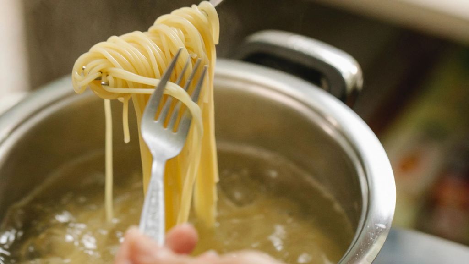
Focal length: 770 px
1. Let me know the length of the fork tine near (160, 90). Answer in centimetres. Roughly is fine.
5 cm
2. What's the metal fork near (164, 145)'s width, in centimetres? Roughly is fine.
3 cm
